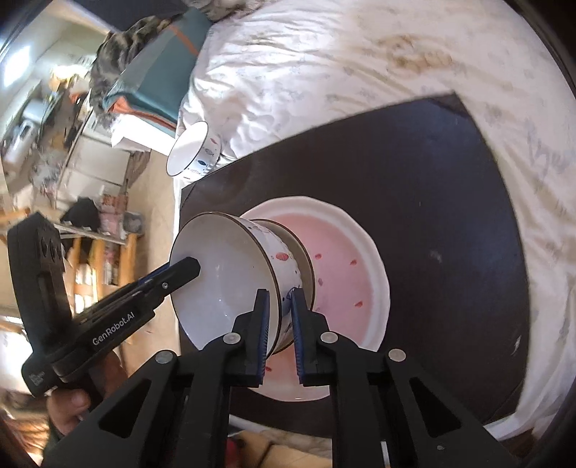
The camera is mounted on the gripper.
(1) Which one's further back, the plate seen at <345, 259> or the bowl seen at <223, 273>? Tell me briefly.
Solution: The plate, it's more distant.
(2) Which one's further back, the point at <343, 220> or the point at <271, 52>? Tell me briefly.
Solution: The point at <271, 52>, it's more distant.
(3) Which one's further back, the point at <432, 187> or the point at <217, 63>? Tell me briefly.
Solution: The point at <217, 63>, it's more distant.
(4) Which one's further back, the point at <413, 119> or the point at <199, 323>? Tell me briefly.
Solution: The point at <413, 119>, it's more distant.
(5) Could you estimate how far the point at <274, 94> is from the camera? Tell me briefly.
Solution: 328 mm.
